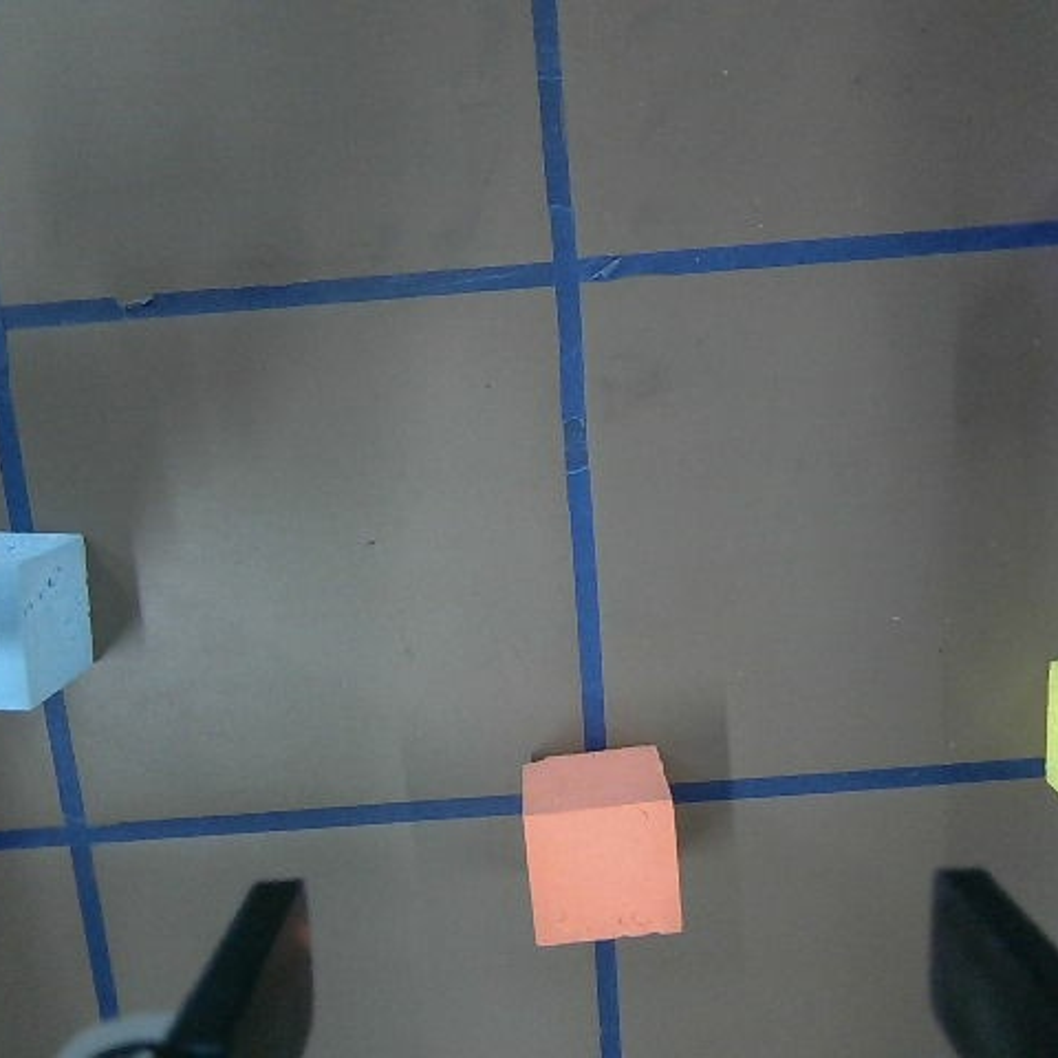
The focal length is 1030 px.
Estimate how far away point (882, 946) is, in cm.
48.8
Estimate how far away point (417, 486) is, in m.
0.45
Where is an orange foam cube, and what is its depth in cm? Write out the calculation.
Position in the image: (600, 816)
Endpoints: (591, 754), (611, 938)
Span in the image = √((611 − 591)² + (938 − 754)²) = 185 px
True span ≈ 7.7 cm
Distance from the camera = focal length × true span ÷ span in the image = 1030 × 7.7 ÷ 185 = 42.9 cm
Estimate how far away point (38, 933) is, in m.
0.49
